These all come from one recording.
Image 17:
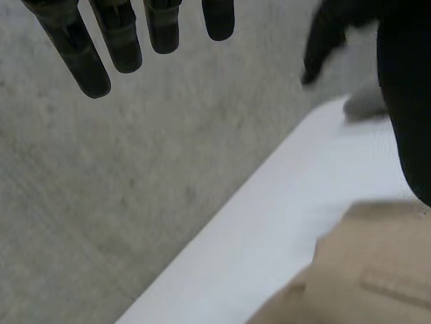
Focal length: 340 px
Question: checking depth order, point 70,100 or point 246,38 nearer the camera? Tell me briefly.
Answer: Point 70,100.

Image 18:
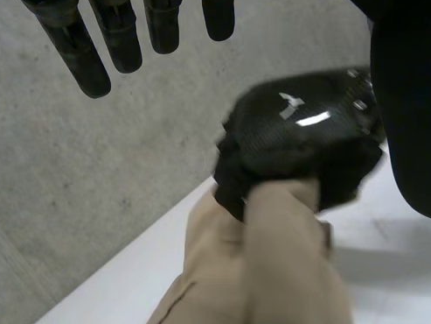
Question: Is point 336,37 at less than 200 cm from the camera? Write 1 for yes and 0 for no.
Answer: 1

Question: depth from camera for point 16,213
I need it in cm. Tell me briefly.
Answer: About 59.6 cm from the camera.

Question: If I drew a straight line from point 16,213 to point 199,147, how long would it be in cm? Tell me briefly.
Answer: Best guess: 42.0 cm.

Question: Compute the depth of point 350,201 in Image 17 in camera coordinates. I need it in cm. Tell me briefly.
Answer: Approximately 44.2 cm.

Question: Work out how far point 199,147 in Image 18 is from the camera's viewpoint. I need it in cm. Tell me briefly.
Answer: Approximately 86.1 cm.

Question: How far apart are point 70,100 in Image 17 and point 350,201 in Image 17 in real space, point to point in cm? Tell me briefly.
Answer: Looks like 49.7 cm.

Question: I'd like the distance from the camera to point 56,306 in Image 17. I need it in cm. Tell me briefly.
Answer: It's 56.6 cm away.

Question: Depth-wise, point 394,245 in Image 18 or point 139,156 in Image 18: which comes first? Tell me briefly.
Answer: Point 394,245 in Image 18 is closer to the camera.

